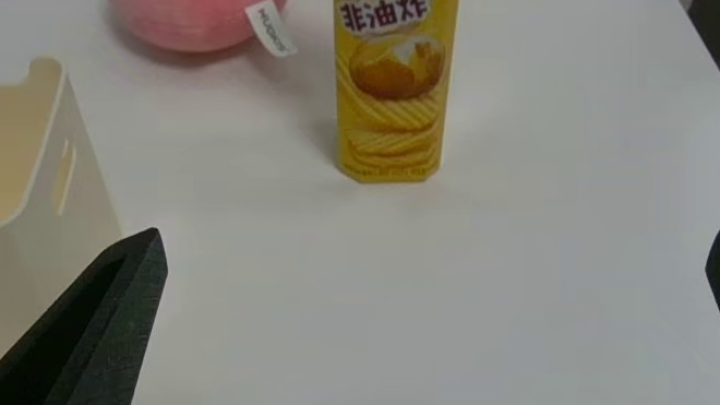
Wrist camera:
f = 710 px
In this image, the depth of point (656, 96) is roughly 48.8 cm.
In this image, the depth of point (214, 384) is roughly 33.7 cm.
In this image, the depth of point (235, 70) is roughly 50.3 cm.
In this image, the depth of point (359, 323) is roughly 36.1 cm.
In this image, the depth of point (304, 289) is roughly 37.5 cm.
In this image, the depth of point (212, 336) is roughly 35.5 cm.
